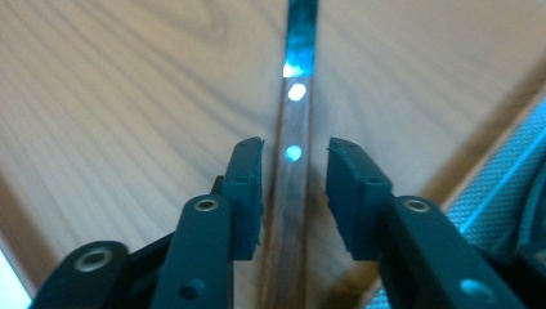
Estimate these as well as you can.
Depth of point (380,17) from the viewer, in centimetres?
13.8
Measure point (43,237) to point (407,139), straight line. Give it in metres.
0.152
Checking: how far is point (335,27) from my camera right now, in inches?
5.4
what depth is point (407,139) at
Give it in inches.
4.7
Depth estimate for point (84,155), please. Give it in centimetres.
11.8
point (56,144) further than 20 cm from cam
No
